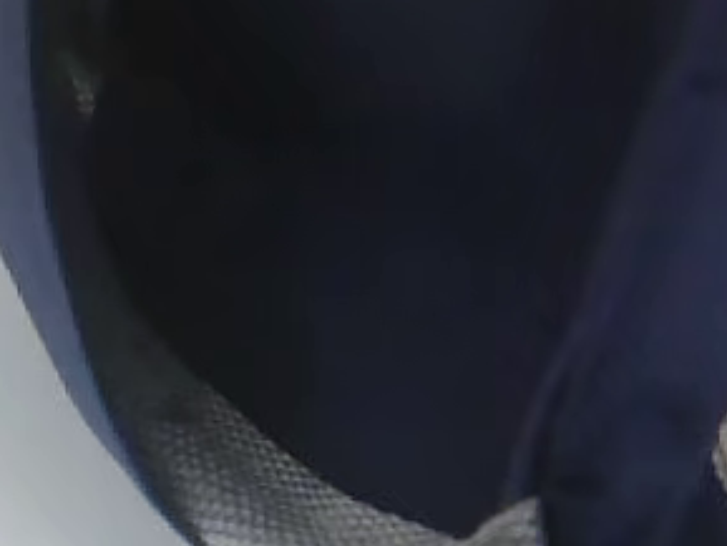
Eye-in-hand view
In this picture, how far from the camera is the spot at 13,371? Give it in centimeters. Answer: I'd estimate 26 centimeters.
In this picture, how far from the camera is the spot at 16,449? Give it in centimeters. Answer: I'd estimate 26 centimeters.
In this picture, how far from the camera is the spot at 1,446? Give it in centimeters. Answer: I'd estimate 26 centimeters.
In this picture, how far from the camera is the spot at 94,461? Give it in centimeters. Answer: I'd estimate 27 centimeters.
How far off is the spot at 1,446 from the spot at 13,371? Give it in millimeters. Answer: About 16 millimeters.
